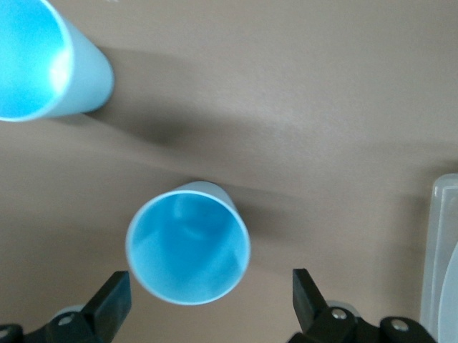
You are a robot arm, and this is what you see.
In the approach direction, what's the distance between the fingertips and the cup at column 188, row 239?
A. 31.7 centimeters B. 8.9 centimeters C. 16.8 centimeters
B
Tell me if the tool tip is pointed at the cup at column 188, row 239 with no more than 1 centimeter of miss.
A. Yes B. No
B
